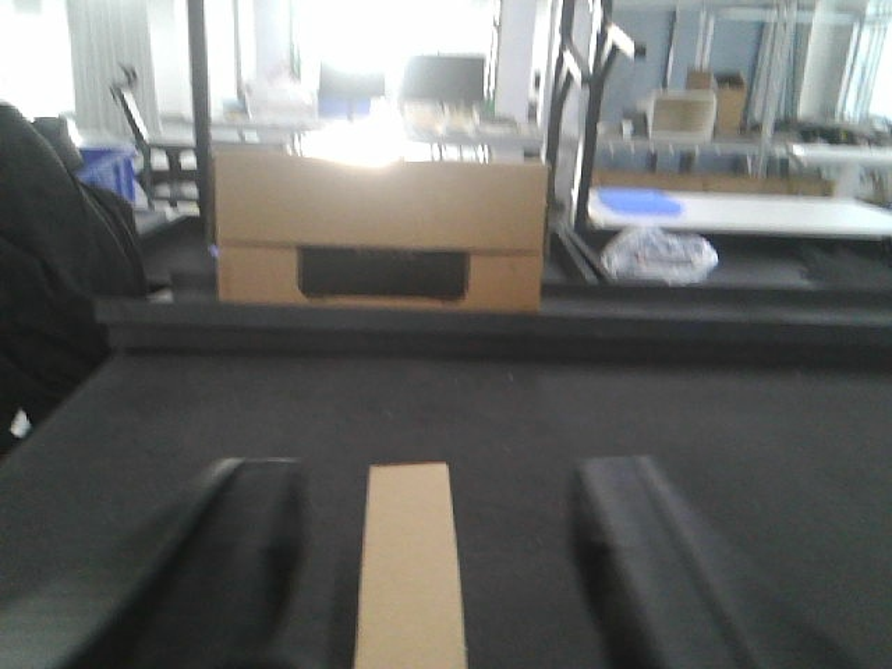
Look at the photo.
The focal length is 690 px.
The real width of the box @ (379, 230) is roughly 20 cm.
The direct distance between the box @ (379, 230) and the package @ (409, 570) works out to 63 cm.
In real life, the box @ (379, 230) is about 46 cm long.
